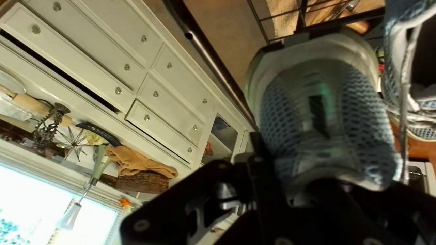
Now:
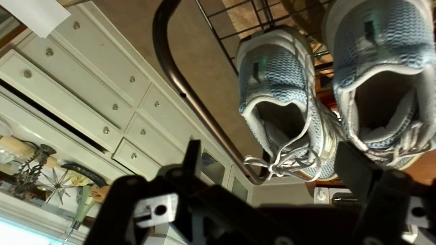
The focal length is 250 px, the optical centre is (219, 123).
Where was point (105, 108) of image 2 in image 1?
[116, 68]
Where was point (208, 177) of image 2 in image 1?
[220, 141]
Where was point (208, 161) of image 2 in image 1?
[221, 126]
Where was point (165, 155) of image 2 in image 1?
[178, 118]
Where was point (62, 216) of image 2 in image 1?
[80, 173]
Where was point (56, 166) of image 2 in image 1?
[71, 125]
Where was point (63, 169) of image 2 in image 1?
[78, 128]
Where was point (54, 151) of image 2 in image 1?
[68, 111]
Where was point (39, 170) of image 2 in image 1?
[55, 128]
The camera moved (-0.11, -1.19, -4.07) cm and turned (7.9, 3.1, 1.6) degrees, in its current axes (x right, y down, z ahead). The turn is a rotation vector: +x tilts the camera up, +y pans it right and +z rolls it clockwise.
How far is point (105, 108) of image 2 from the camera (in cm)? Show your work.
Same point in image 1: (116, 68)
Lens distortion: small
Corrected for the turn = (116, 68) rotated by (-7.9, -3.1, -1.6) degrees = (101, 105)
Parallax in x = 101 − 105 = -4 px, too small to triangulate
Estimated depth ≈ 148.7 cm
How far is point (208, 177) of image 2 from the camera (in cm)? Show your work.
Same point in image 1: (220, 141)
Lens distortion: small
Corrected for the turn = (220, 141) rotated by (-7.9, -3.1, -1.6) degrees = (207, 176)
Parallax in x = 207 − 208 = -1 px, too small to triangulate
Estimated depth ≈ 256.0 cm
